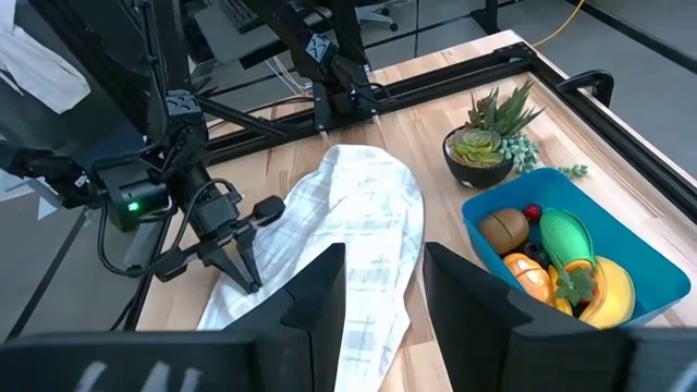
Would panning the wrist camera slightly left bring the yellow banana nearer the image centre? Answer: No.
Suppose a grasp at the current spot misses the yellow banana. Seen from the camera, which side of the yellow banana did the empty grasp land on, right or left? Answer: Left.
